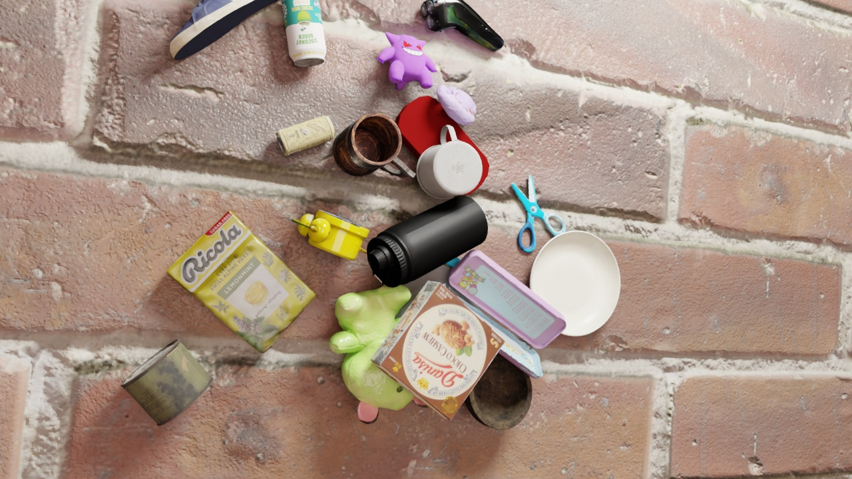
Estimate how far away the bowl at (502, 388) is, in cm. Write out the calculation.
Edges: (522, 370), (484, 425)
Physical size across the line of sight: about 10.8 cm
Apparent size = sqrt((522 - 484)^2 + (425 - 370)^2) = 67 px
Focal length: about 610 px
Distance = focal length * physical size / apparent size = 610 * 10.8 / 67 = 98.3 cm
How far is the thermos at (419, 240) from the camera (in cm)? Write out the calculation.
Edges: (371, 269), (484, 213)
Physical size across the line of sight: about 19.0 cm
Apparent size = sqrt((484 - 371)^2 + (269 - 213)^2) = 126 px
Distance = focal length * physical size / apparent size = 610 * 19.0 / 126 = 92.0 cm
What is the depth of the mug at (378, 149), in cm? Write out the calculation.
Edges: (334, 141), (415, 177)
Physical size across the line of sight: about 13.2 cm
Apparent size = sqrt((415 - 334)^2 + (177 - 141)^2) = 89 px
Distance = focal length * physical size / apparent size = 610 * 13.2 / 89 = 90.5 cm
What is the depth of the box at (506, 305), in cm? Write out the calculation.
Edges: (458, 262), (554, 339)
Physical size across the line of sight: about 19.6 cm
Apparent size = sqrt((554 - 458)^2 + (339 - 262)^2) = 123 px
Distance = focal length * physical size / apparent size = 610 * 19.6 / 123 = 97.2 cm
